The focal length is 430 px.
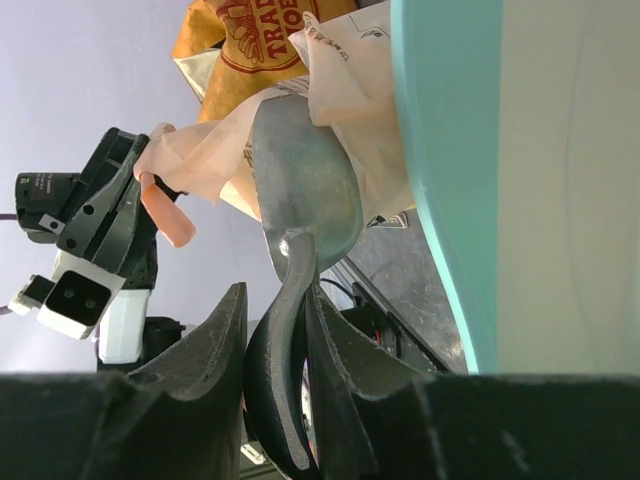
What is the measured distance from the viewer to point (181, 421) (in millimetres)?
50

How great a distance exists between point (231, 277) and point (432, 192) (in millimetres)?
861

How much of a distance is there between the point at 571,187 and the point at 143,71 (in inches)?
31.69

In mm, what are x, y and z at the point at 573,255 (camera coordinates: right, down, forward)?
(158, 10, 283)

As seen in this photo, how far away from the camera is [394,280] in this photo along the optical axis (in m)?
0.672

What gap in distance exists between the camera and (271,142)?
0.180 m

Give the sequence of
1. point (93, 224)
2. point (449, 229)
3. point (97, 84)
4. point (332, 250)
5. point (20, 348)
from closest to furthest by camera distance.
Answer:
point (332, 250) → point (449, 229) → point (93, 224) → point (97, 84) → point (20, 348)

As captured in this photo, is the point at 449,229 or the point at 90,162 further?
the point at 90,162

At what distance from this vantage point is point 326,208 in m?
0.172

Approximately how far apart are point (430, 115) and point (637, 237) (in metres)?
0.162

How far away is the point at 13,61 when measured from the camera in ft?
2.477

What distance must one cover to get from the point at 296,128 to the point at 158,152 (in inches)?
4.38

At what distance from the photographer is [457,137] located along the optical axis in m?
0.221

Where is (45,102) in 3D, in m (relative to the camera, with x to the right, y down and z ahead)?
(-0.536, -0.269, 0.793)

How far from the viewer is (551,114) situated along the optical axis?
0.251 meters

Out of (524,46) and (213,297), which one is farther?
(213,297)

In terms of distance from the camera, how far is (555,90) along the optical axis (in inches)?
9.80
